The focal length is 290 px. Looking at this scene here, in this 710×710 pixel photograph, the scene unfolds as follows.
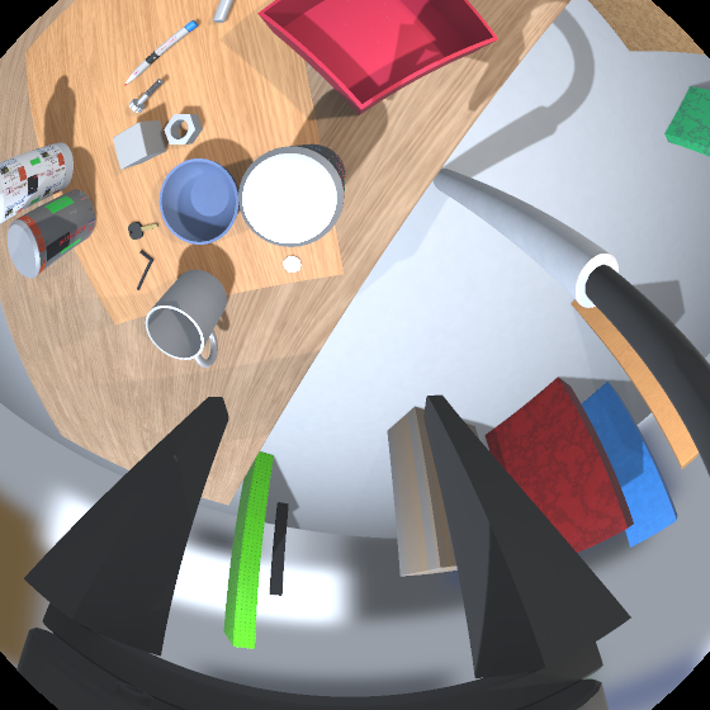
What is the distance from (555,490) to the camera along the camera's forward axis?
1.317m

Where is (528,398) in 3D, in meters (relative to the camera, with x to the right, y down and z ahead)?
(1.218, 0.308, 1.758)

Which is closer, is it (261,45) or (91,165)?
(261,45)

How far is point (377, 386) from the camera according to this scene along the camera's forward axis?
1.608 meters

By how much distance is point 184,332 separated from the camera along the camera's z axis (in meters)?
0.318

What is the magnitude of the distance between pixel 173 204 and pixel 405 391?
60.60 inches

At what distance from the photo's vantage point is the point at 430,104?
0.624ft

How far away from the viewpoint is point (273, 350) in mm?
393

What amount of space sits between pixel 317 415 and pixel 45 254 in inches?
66.89

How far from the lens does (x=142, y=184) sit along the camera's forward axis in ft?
0.722

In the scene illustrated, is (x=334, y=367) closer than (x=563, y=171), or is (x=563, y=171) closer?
(x=563, y=171)

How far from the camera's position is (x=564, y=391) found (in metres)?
1.527

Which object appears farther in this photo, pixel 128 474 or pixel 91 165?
pixel 91 165

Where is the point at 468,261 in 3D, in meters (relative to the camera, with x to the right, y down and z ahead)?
(0.476, -0.391, 1.101)

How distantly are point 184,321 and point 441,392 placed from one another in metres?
1.552

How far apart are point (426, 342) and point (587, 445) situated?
3.880ft

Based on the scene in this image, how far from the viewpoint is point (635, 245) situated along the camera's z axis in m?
0.943
